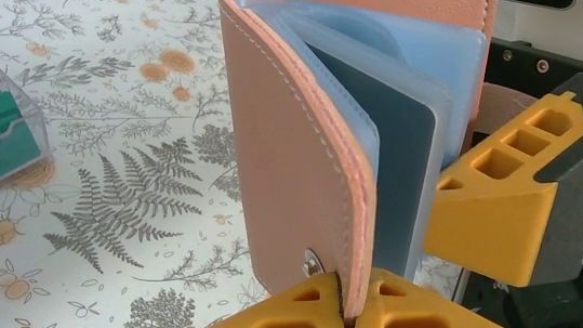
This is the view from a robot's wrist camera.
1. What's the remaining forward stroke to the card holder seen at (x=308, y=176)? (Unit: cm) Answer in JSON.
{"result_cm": 0.9}
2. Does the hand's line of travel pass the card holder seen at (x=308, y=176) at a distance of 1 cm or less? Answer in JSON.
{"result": false}
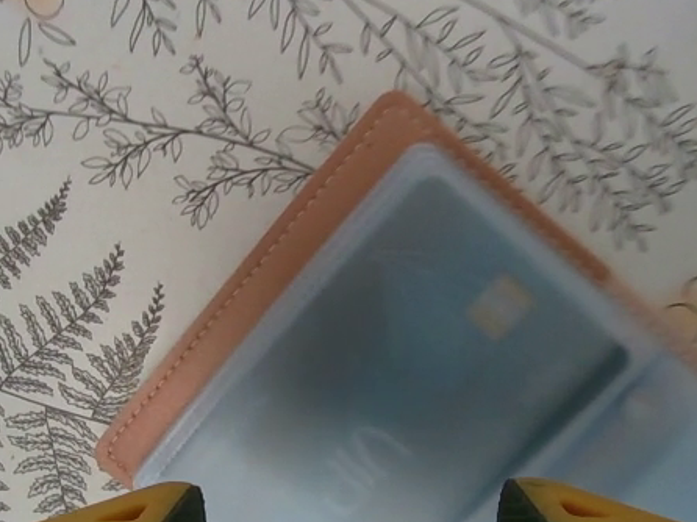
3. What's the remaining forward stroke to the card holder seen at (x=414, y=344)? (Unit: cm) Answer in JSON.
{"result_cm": 3.7}
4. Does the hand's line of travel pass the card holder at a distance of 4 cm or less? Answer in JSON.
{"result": true}
